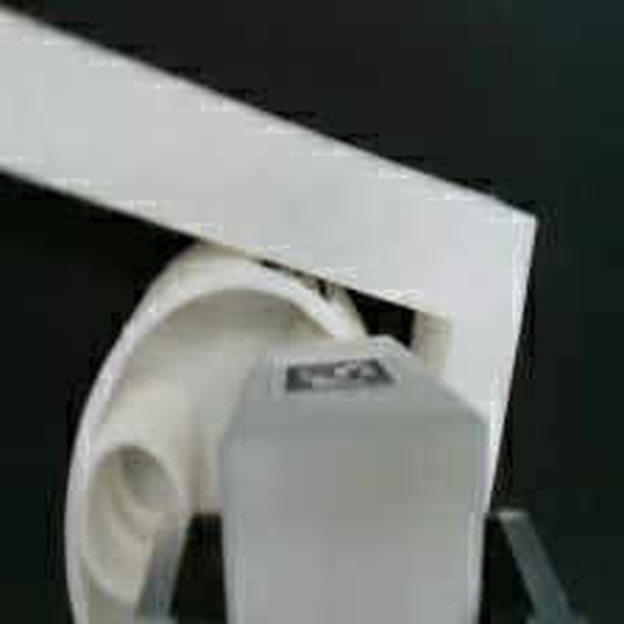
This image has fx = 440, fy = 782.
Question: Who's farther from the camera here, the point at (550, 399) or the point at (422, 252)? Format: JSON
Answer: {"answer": "point at (550, 399)"}

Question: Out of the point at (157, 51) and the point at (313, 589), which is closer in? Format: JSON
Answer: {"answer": "point at (313, 589)"}

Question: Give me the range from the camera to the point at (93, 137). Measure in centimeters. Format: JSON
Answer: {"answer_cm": 11}

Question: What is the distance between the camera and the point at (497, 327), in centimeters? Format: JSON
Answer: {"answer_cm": 12}

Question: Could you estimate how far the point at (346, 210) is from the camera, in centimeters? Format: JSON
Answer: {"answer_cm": 12}

